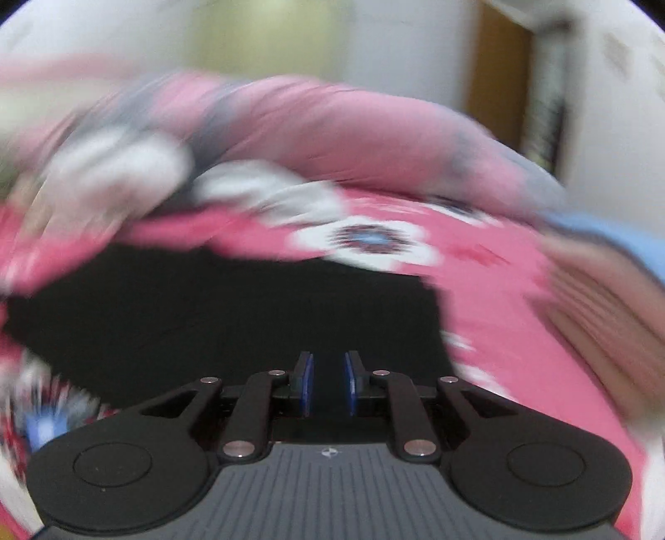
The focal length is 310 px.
### Estimate the distance between the camera and the spot at pixel 136,59. (in centimetres) No need to be exact. Return JSON.
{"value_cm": 117}

### Tell me the distance from the viewpoint to the spot at pixel 337,479. (in centimetres) No need to be exact. Return JSON.
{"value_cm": 5}

### I need the actual distance from the spot at pixel 437,351 to the spot at pixel 118,126, not the on-screen one. (in centimetres) No need to be exact. Return JSON.
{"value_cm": 81}

### Is the camera closer to the spot at pixel 481,40 than to the spot at pixel 118,126? Return JSON.
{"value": false}

### the spot at pixel 437,351 further from lens than the spot at pixel 379,154
Return JSON.
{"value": false}

### What's the camera's distance to the spot at pixel 165,337 (centimetres)? No need to be exact. Return JSON.
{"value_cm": 26}

